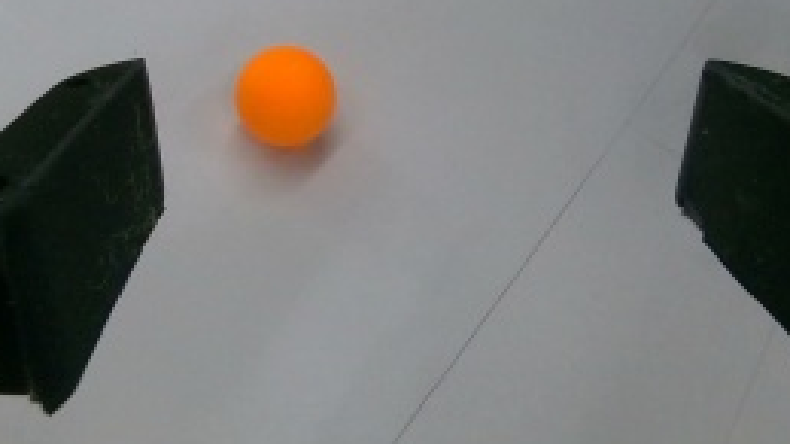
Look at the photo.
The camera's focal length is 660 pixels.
(1) Tell me how wide the orange ball is.
Solution: Looks like 3.7 centimeters.
